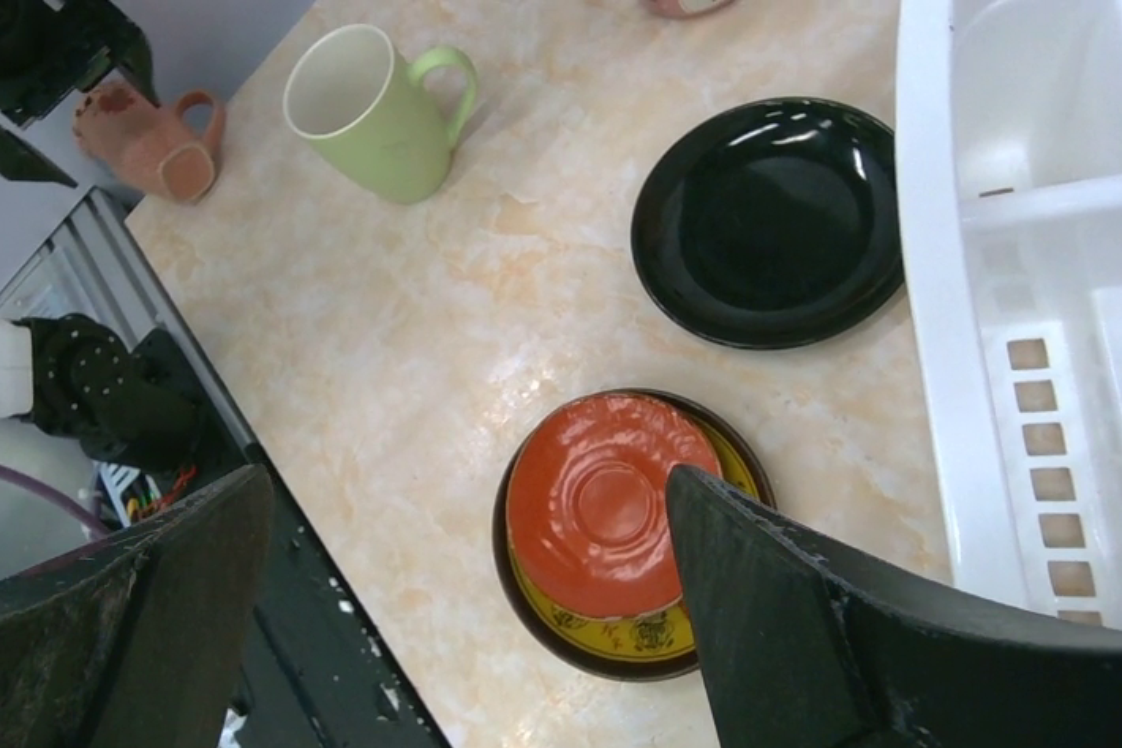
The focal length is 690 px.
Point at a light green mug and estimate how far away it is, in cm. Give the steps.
Pixel: (345, 79)
Endpoints: (290, 73), (457, 137)
Apparent size = √((457 − 290)² + (137 − 73)²) = 179 px
Physical size ≈ 11.6 cm
Depth = focal length × physical size / apparent size = 690 × 11.6 / 179 = 44.7 cm
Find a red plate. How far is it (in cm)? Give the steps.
Pixel: (587, 517)
Endpoints: (572, 610), (640, 396)
Apparent size = √((640 − 572)² + (610 − 396)²) = 225 px
Physical size ≈ 11.8 cm
Depth = focal length × physical size / apparent size = 690 × 11.8 / 225 = 36.2 cm
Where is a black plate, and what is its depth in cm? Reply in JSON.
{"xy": [764, 225], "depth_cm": 38.2}
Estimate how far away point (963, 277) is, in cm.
21.1
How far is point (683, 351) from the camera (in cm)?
39.0
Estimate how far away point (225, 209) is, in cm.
58.4
